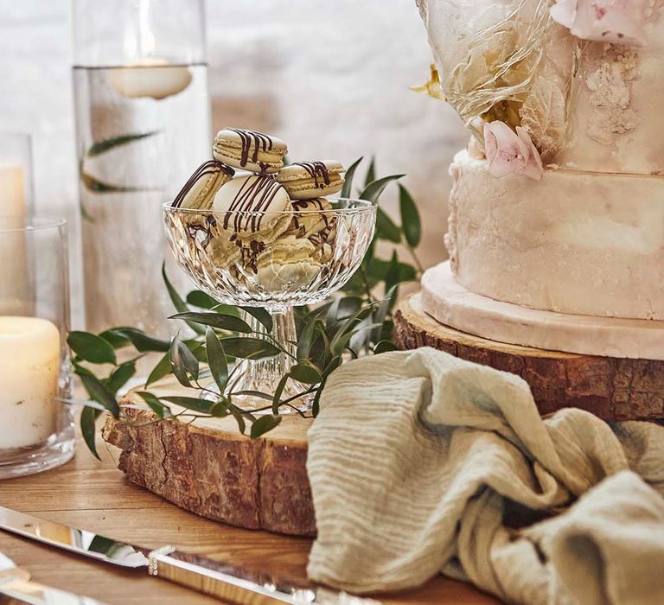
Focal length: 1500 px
The macaron at column 253, row 207: less than 200 cm from camera?
(A) Yes (B) No
A
For the log: distance between the glass dessert bowl at column 272, row 267 and the green leafy sprig at column 242, row 342?
(A) 5.7 cm (B) 2.6 cm (C) 8.5 cm (D) 3.8 cm
A
Tell me how far into the scene the second wooden tree slice at column 220, row 469 sits, measured from the camera.
(A) 83.2 cm (B) 118.2 cm
A
Depth of the green leafy sprig at column 242, row 342 from the viewer?
(A) 191.3 cm (B) 415.7 cm (C) 88.0 cm
C
